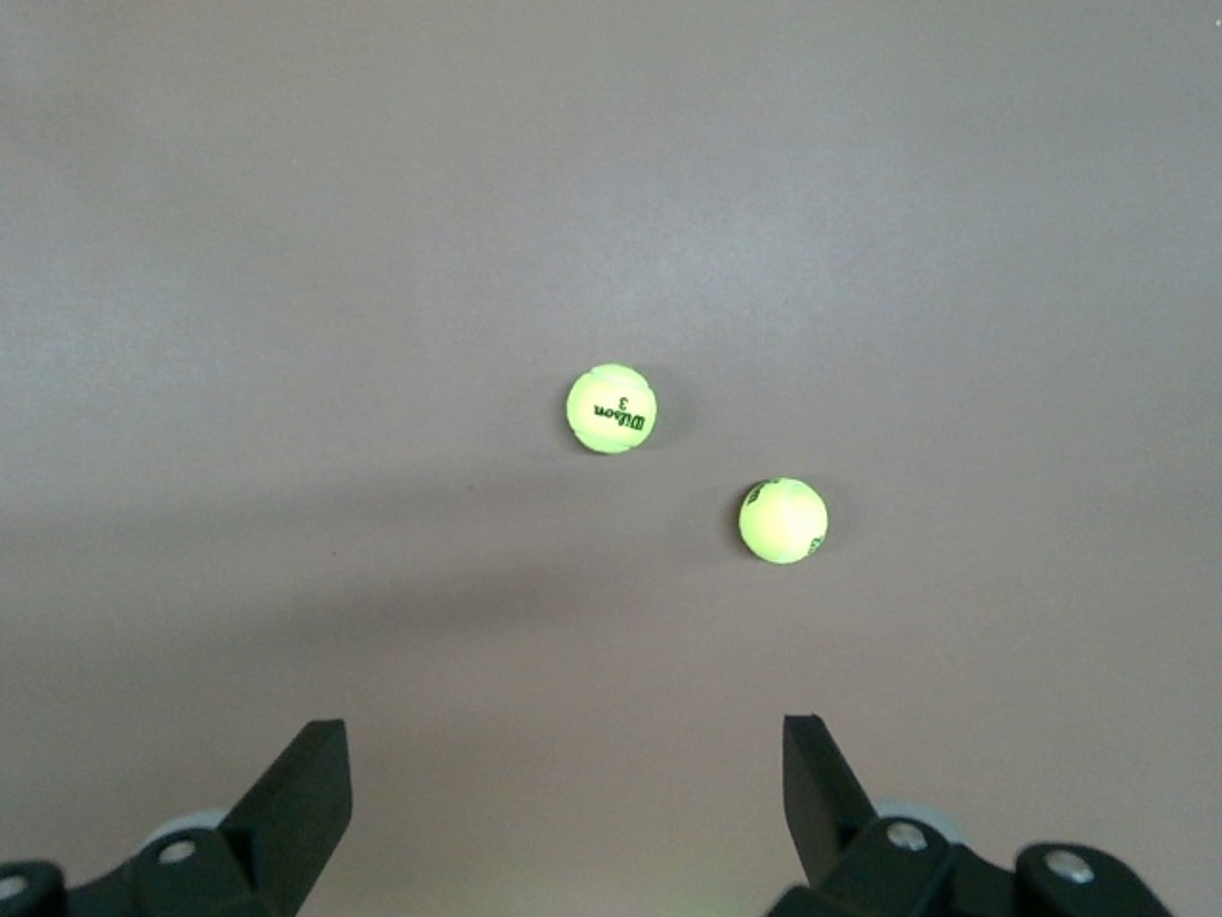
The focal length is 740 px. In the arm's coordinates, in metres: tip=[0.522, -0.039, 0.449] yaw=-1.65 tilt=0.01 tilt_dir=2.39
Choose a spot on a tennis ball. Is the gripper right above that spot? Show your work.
Tennis ball: at (613, 405)
Where the gripper would land: (600, 465)
Gap right in the picture ~ 0.012 m
Gap up in the picture ~ 0.052 m
Picture right, in the arm's axes = (cos(yaw), sin(yaw)) = (cos(-1.65), sin(-1.65)) = (-0.079, -0.997)
Picture up, in the arm's axes = (-sin(yaw), cos(yaw)) = (0.997, -0.079)
Move = gap right * picture right + gap up * picture up = 0.012 * (-0.079, -0.997) + 0.052 * (0.997, -0.079) = (0.051, -0.016) m
Goal = tip + move = (0.522, -0.039) + (0.051, -0.016) = (0.573, -0.055) m
Distance to move = sqrt(0.051**2 + (-0.016)**2) = 0.053 m
Lined up (within 0.02 m)? 0.053 >= 0.02, so no
